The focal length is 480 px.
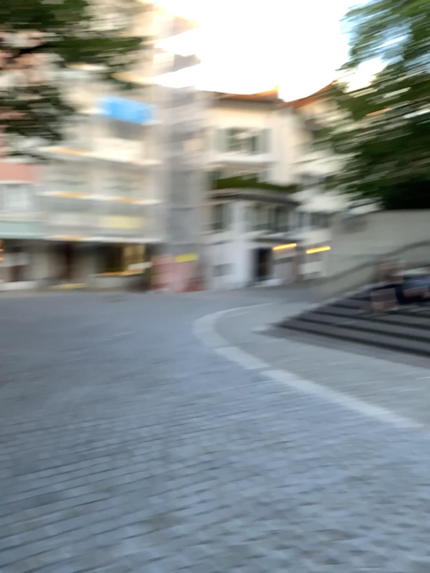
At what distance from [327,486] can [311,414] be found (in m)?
1.58

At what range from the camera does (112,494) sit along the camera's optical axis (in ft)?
9.80

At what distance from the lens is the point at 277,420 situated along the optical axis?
14.9 feet

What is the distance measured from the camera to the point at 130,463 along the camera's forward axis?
3.47 m

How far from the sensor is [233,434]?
4152mm

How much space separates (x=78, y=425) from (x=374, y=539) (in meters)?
2.64

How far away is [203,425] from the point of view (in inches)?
171

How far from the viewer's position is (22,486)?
3.09 meters

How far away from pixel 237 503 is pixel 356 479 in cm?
97

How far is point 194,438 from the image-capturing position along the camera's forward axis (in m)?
4.02

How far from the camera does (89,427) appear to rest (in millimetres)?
4199

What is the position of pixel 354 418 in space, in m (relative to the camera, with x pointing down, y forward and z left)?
(1.38, 4.77, -1.39)

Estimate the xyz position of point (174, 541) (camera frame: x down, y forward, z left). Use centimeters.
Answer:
(136, 249, 20)

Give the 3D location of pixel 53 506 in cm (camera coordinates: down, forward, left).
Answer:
(133, 283, 95)

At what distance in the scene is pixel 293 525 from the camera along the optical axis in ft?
8.85
